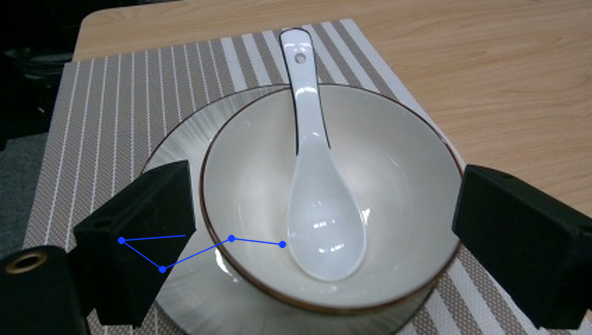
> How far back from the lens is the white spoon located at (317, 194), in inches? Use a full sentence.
The distance from the camera to the white spoon located at (317, 194) is 6.4 inches.
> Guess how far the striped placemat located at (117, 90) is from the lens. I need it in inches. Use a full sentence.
The striped placemat located at (117, 90) is at a depth of 10.8 inches.
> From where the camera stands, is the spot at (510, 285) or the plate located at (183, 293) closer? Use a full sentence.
Comparing the spot at (510, 285) with the plate located at (183, 293), the nearer to the camera is the spot at (510, 285).
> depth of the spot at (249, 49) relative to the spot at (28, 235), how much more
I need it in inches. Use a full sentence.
Along the optical axis, the spot at (249, 49) is offset behind the spot at (28, 235) by 4.7 inches.
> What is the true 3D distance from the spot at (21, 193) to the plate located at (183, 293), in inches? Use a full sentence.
A straight line from the spot at (21, 193) to the plate located at (183, 293) would be 42.3 inches long.
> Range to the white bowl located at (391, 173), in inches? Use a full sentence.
The picture puts the white bowl located at (391, 173) at a depth of 6.5 inches.
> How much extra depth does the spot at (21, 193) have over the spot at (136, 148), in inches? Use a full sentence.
Taking the spot at (136, 148) as the reference, the spot at (21, 193) is farther away by 26.4 inches.
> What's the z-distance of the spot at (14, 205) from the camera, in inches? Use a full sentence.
Looking through the camera, the spot at (14, 205) is about 34.7 inches away.
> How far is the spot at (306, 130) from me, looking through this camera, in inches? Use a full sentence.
The estimated depth of the spot at (306, 130) from the camera is 6.4 inches.
